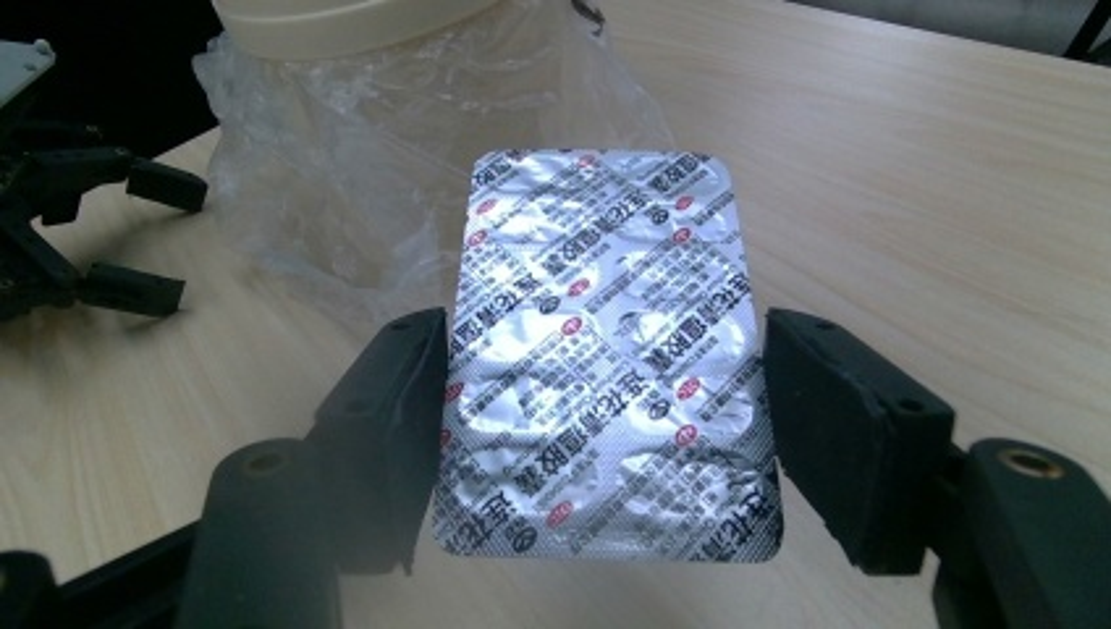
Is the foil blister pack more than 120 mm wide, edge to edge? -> No.
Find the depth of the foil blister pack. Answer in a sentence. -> The camera is separated from the foil blister pack by 83 mm.
